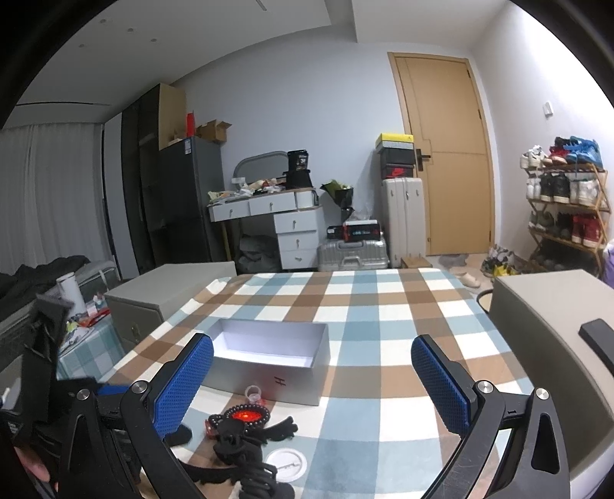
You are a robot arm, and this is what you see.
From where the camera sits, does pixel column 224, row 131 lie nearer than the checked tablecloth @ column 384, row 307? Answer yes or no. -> no
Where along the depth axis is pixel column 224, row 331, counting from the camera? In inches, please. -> 14.2
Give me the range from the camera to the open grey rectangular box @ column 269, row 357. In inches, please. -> 13.8
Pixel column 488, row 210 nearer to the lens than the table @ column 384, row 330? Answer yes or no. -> no
